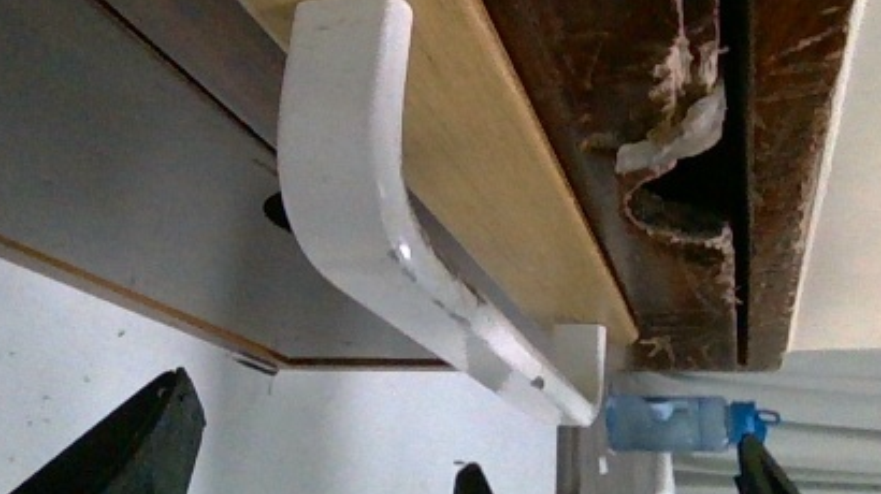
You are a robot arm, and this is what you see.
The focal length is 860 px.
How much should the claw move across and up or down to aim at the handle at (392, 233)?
16mm to the left and 17mm up
